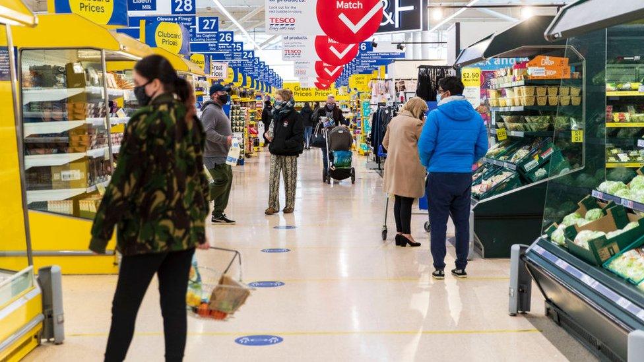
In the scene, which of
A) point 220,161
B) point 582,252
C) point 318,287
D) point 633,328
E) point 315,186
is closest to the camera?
point 633,328

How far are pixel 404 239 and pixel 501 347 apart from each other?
131 inches

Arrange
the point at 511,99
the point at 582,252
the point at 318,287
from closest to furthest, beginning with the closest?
the point at 582,252, the point at 318,287, the point at 511,99

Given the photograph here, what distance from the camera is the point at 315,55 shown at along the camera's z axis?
19.2m

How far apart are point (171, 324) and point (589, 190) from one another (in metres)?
2.98

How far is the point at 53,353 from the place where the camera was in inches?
171

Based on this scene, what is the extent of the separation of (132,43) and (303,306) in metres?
3.12

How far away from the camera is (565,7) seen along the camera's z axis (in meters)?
4.78

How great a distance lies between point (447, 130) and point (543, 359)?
2223mm

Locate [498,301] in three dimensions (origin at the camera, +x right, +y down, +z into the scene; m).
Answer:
(1.27, 0.86, 5.54)

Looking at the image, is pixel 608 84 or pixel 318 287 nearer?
pixel 608 84

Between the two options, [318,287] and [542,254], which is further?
[318,287]

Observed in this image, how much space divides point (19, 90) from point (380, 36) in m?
41.7

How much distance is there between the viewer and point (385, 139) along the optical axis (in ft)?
28.3

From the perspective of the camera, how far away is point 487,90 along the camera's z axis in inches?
340

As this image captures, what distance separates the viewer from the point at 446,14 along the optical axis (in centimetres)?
3488

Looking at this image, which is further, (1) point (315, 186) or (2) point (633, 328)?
(1) point (315, 186)

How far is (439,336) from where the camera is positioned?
4688 millimetres

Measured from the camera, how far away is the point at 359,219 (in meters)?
9.77

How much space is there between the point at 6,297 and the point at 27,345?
0.42 m

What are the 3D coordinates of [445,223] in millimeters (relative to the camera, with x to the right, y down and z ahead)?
(988, 342, 6164)

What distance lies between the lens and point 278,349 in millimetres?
4434

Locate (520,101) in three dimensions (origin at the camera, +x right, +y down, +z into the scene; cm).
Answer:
(187, -75, 726)
